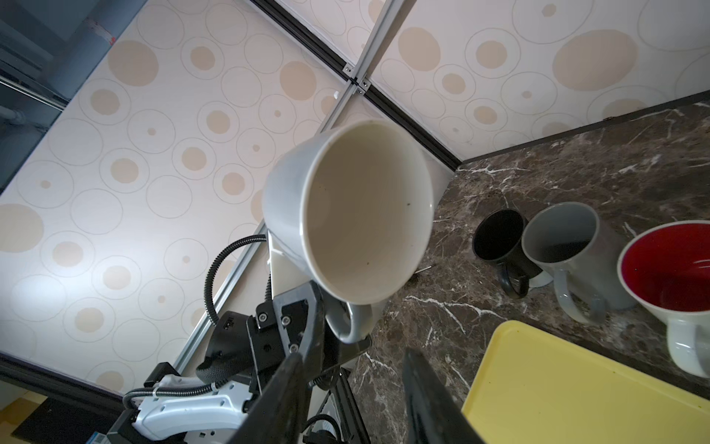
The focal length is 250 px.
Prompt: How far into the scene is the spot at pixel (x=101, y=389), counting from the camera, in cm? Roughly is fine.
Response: 62 centimeters

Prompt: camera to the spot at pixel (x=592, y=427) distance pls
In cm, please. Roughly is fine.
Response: 26 centimeters

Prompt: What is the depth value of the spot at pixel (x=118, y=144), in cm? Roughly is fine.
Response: 62 centimeters

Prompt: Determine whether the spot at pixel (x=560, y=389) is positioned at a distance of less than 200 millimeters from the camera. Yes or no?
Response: No

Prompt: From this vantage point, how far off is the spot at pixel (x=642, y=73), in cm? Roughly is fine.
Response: 38 centimeters

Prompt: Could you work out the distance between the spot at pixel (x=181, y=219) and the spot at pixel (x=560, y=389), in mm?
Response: 820 millimeters

